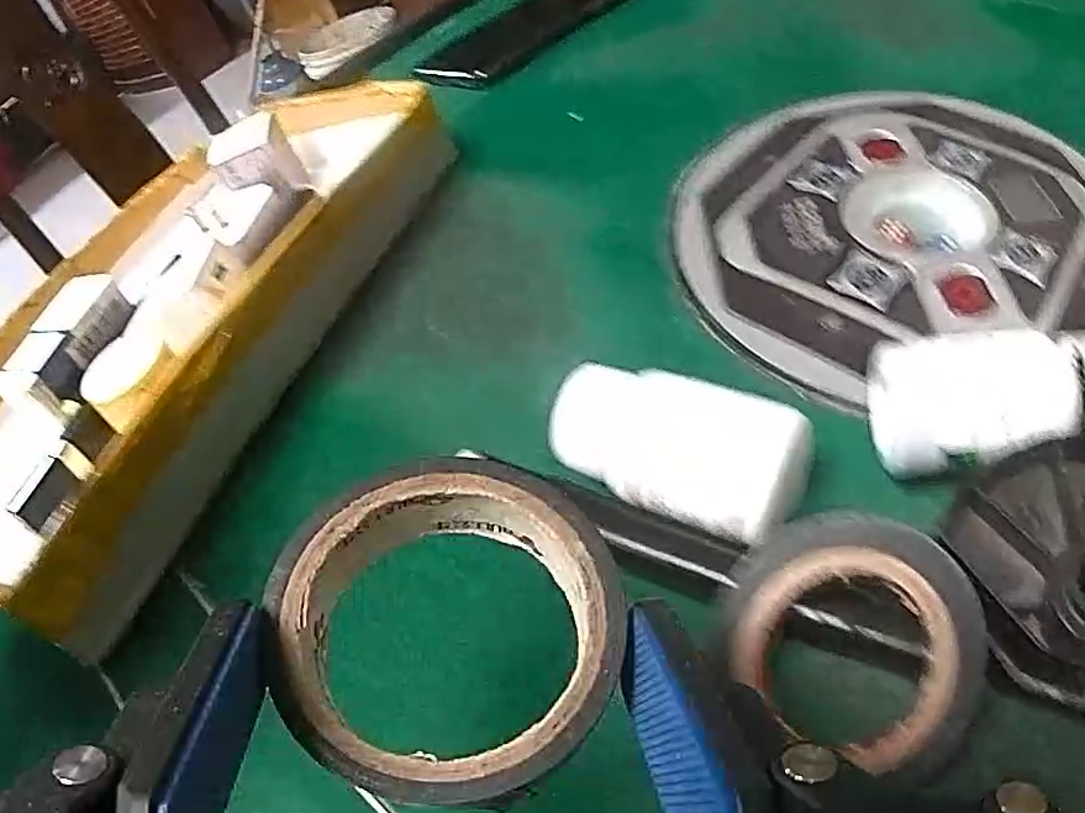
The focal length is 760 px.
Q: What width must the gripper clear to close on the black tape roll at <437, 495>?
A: Around 6 centimeters.
